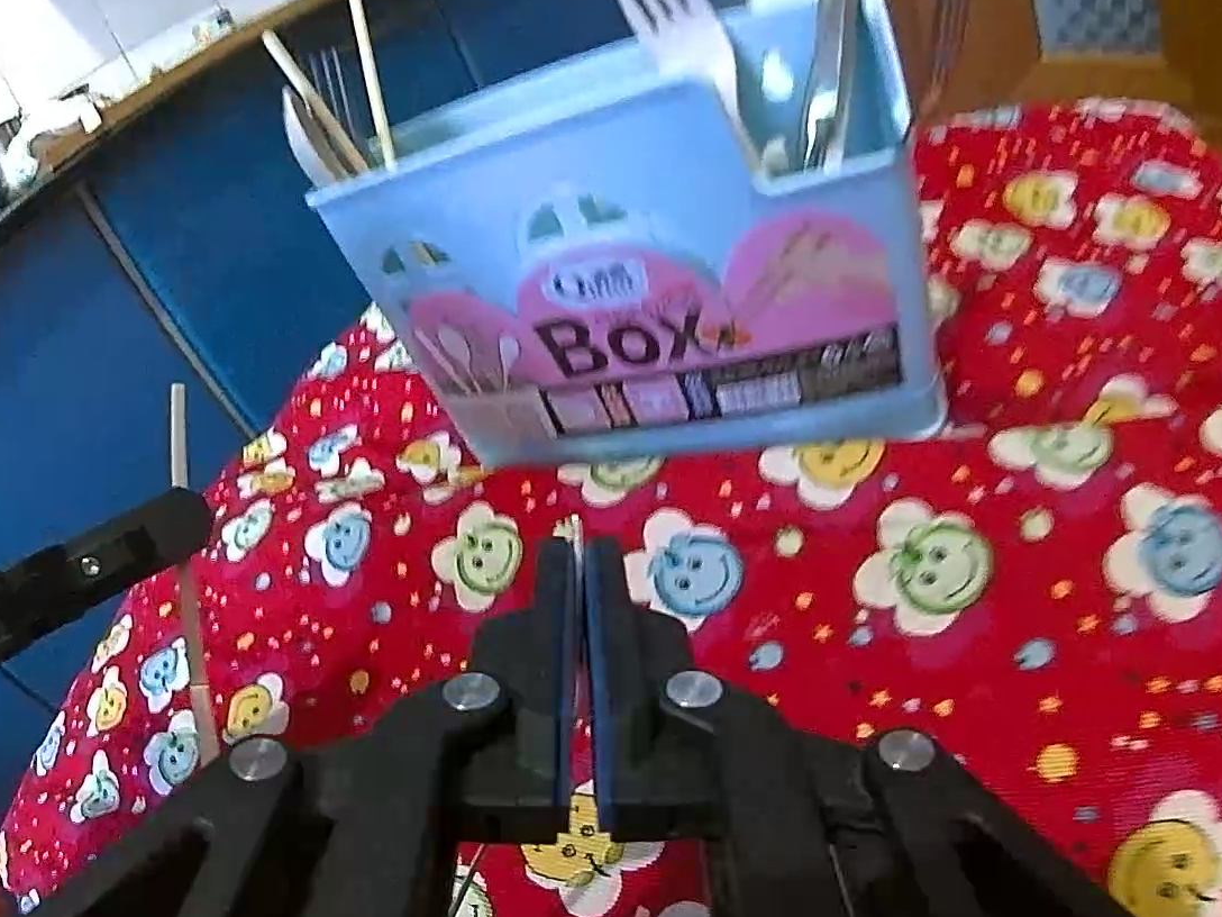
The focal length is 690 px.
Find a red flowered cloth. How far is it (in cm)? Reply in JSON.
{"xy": [1165, 374], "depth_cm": 17.3}
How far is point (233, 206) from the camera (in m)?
0.60
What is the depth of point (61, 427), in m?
0.51
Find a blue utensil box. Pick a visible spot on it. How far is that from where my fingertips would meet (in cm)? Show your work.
Where the fingertips would meet: pixel (577, 572), depth ≈ 12.9 cm
Blue utensil box: pixel (572, 247), depth ≈ 19.4 cm
Forward = object depth - fingertip depth = 19.4 - 12.9 = 6.5 cm
Right of the fingertips ≈ -0.1 cm
Down from the fingertips ≈ -7.5 cm
Straight-line distance = √(forward² + right² + down²) = √(6.5² + (-0.1)² + (-7.5)²) = 9.9 cm
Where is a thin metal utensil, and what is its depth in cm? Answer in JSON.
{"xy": [835, 24], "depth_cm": 17.2}
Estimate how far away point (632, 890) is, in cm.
13.4
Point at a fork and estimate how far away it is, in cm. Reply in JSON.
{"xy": [666, 9], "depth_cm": 19.7}
